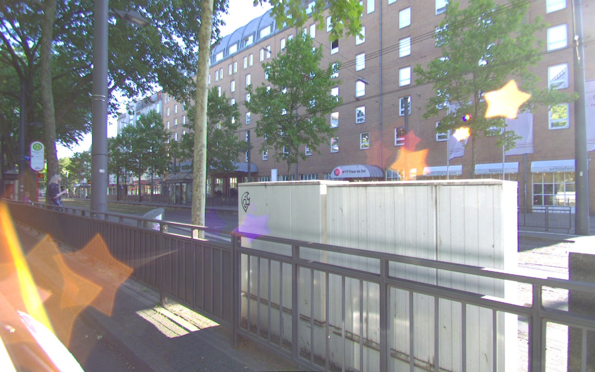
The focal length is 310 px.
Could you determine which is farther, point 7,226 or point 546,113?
point 546,113

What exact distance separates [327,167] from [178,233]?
87.3ft

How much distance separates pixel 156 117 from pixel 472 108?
123ft

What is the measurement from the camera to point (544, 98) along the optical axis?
1202 centimetres

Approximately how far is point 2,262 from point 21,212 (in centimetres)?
663

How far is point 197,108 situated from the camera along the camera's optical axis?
421 cm

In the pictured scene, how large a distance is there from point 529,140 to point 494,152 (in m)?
5.09

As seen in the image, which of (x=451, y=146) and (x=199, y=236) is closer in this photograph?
(x=199, y=236)

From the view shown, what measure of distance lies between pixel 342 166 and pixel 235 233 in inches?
932

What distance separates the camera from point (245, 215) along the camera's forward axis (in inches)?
806

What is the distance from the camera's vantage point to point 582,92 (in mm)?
11528

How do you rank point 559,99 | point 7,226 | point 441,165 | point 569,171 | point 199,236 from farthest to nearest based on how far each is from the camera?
point 441,165 > point 569,171 > point 7,226 > point 559,99 > point 199,236

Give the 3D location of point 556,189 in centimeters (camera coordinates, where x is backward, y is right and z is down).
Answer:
(-2202, 1880, 34)

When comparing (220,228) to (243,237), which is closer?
(243,237)

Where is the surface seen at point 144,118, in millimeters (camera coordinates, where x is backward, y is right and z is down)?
(-39406, -18861, -8273)

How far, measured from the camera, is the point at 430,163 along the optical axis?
27636 millimetres

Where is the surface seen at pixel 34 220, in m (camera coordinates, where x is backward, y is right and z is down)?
(-9.80, -8.18, 1.09)

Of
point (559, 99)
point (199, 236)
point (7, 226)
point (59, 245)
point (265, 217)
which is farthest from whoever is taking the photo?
point (265, 217)

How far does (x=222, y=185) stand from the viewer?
50.4 meters

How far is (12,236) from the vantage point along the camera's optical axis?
9.53 m

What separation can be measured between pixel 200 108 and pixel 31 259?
528 centimetres

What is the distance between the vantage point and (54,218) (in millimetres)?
7829

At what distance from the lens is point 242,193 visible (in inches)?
121
